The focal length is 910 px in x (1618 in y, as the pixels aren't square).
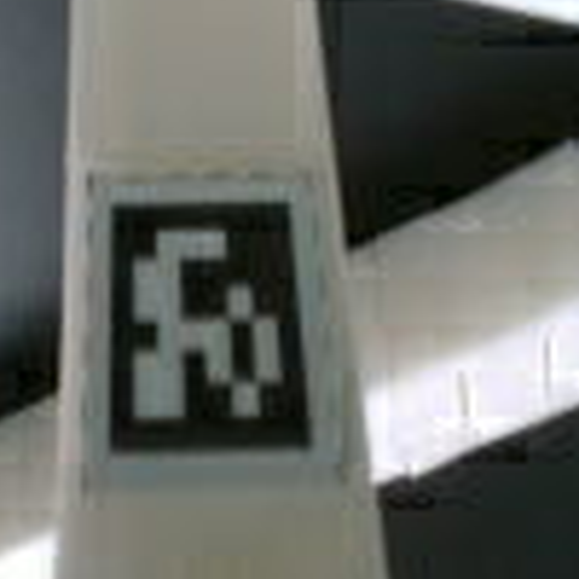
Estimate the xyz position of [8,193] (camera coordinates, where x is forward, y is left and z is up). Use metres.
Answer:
(0.234, 0.073, 0.014)

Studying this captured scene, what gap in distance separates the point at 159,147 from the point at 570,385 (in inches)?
6.45

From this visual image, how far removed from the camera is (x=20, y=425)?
0.261 m

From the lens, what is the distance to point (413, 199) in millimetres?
249

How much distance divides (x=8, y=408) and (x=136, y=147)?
0.182 meters

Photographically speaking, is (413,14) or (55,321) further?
(55,321)

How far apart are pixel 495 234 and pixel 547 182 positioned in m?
0.015

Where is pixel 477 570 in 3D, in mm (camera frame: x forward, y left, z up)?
(313, -62, -53)

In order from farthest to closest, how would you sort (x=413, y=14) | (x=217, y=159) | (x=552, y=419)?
1. (x=552, y=419)
2. (x=413, y=14)
3. (x=217, y=159)

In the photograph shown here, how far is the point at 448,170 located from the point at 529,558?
101mm

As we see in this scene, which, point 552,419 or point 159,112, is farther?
point 552,419

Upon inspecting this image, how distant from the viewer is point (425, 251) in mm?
246

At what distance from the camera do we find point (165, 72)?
100mm

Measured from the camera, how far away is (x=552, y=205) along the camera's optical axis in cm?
24.1

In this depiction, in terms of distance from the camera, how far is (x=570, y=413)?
0.287 m

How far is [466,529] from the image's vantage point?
304 millimetres

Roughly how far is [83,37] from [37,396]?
172 millimetres

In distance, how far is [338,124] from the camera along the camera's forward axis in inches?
9.35

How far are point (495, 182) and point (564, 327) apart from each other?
3.2 centimetres

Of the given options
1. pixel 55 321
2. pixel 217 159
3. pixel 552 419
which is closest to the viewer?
pixel 217 159

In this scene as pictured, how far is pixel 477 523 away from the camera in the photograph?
0.303 meters

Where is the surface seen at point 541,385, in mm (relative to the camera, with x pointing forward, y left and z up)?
(235, -61, -14)
